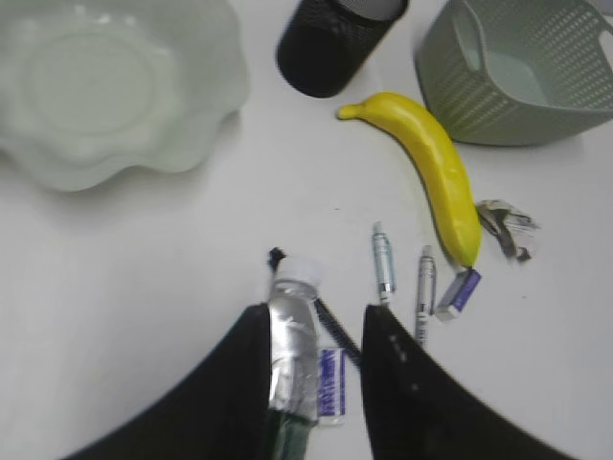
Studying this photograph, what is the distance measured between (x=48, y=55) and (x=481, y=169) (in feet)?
1.276

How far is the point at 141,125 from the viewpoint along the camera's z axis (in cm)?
34.9

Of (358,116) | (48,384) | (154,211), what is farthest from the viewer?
(358,116)

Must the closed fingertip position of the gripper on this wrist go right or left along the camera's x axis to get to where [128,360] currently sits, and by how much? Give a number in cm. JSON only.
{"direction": "left", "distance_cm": 11.3}

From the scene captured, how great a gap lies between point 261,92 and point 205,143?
115mm

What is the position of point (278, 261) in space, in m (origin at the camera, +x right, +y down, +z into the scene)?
(-0.021, 0.036, 0.346)

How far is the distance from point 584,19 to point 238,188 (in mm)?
420

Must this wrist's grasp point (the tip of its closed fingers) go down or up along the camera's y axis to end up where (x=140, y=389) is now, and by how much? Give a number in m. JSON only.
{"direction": "down", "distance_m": 0.073}

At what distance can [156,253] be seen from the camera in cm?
32.3

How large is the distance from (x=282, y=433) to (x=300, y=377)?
0.103ft

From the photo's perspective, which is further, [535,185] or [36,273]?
[535,185]

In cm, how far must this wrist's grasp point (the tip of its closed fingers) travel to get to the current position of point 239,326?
2.6

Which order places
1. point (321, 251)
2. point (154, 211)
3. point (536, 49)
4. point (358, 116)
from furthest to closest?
point (536, 49)
point (358, 116)
point (321, 251)
point (154, 211)

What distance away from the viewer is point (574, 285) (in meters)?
0.461

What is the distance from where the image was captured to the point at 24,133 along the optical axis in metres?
0.316

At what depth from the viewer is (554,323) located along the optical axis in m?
0.435

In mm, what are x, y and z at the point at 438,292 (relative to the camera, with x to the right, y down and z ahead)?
(111, 67, 397)

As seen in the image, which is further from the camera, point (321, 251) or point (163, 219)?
point (321, 251)

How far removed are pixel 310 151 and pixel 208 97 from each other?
0.105 m

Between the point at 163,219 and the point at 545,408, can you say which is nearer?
the point at 163,219

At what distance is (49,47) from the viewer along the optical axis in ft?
1.134

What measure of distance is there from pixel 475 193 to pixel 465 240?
0.270ft

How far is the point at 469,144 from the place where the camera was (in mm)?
480

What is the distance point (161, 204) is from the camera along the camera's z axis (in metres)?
0.336

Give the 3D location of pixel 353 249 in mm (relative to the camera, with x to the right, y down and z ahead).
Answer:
(38, 30, 383)

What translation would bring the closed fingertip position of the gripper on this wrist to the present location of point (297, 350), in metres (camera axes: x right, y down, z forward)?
(-0.008, 0.047, 0.162)

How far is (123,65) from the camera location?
363mm
